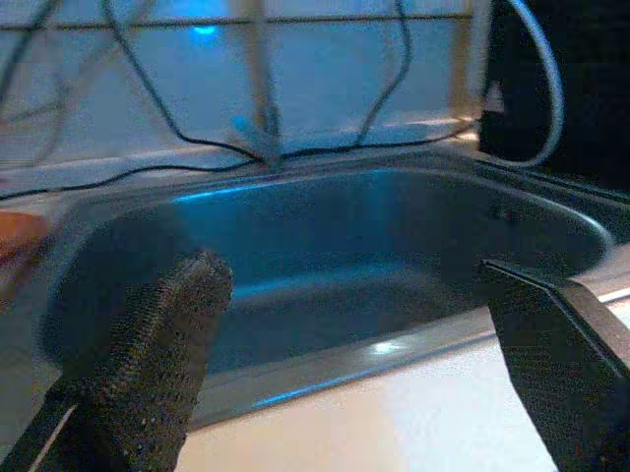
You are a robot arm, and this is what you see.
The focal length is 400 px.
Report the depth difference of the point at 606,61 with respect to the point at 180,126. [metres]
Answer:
Around -0.151 m
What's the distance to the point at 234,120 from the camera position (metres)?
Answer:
Around 0.517 m
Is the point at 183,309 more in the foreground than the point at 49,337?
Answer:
Yes
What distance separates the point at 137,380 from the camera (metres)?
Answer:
Around 0.063 m
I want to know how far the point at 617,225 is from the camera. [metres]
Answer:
Around 0.343 m
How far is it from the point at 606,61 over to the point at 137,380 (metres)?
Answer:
Around 0.509 m
